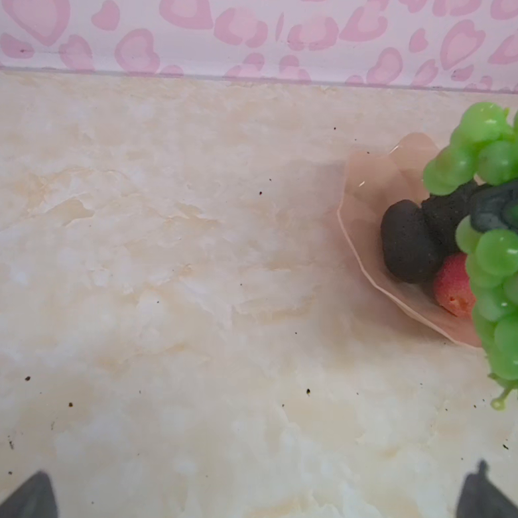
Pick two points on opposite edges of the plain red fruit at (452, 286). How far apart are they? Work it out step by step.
Actual size ≈ 5.1 cm
Edge pixels: (446, 259), (459, 316)
Size in the image = √((459 − 446)² + (316 − 259)²) = 58 px
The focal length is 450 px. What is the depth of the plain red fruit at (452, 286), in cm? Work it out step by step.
Distance = focal length × actual size / size in the image = 450 × 5.1 / 58 = 39.6 cm
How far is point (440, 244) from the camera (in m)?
0.418
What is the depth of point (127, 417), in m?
0.324
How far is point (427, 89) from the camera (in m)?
0.704
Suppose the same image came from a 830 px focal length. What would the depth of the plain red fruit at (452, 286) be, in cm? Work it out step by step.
Distance = focal length × actual size / size in the image = 830 × 5.1 / 58 = 73.0 cm
